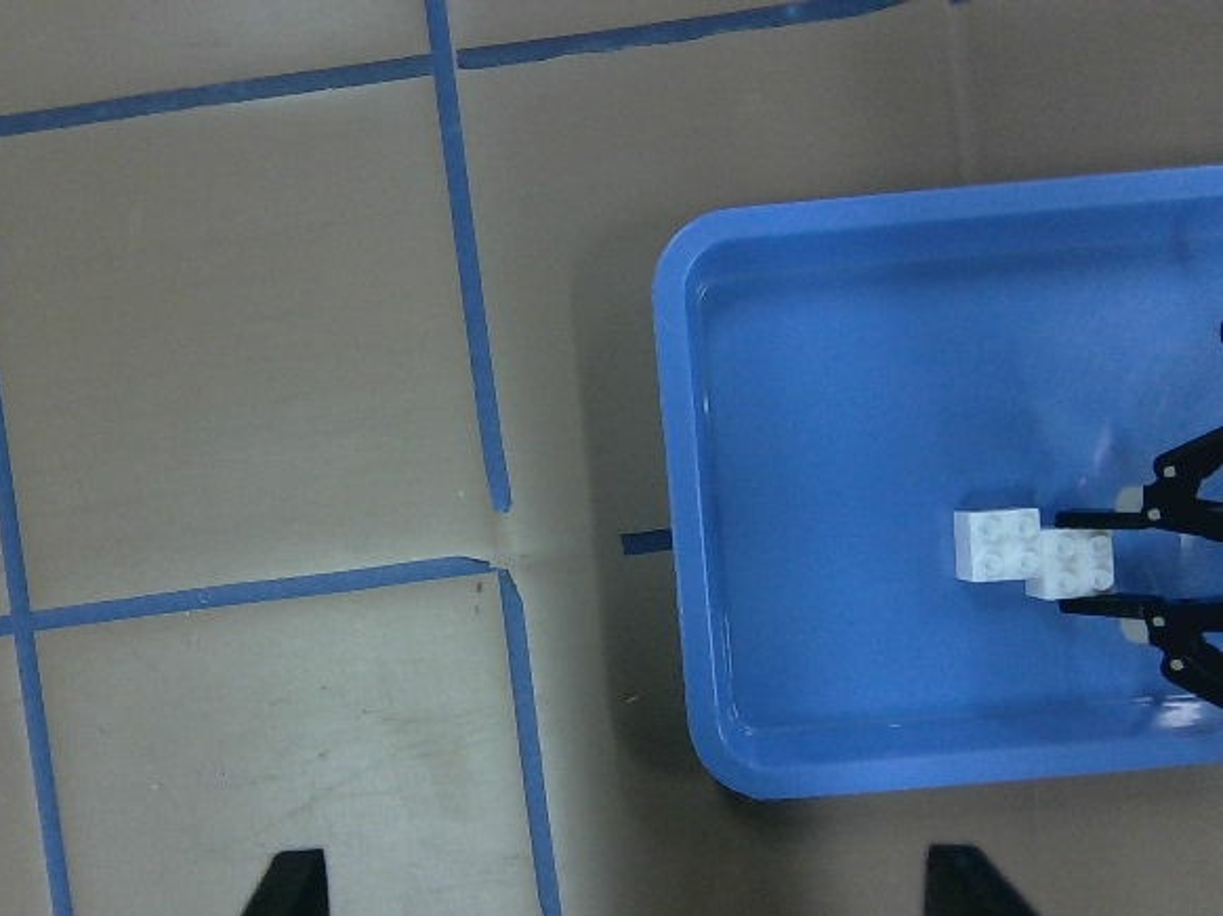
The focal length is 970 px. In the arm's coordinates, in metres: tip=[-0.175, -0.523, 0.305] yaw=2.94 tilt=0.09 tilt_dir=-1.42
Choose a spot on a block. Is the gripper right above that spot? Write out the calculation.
Block: pixel (997, 540)
Where the gripper would land: (601, 610)
Gap right in the picture ≈ 0.180 m
Gap up in the picture ≈ 0.034 m
Picture right, in the arm's axes = (cos(yaw), sin(yaw)) = (cos(2.94), sin(2.94)) = (-0.980, 0.200)
Picture up, in the arm's axes = (-sin(yaw), cos(yaw)) = (-0.200, -0.980)
Move = gap right × picture right + gap up × picture up = 0.180 × (-0.980, 0.200) + 0.034 × (-0.200, -0.980) = (-0.183, 0.003) m
New position = tip + move = (-0.175, -0.523) + (-0.183, 0.003) = (-0.358, -0.520) m
Distance to move = √((-0.183)² + 0.003²) = 0.183 m
Lined up (within 0.02 m)? 0.183 ≥ 0.02, so no
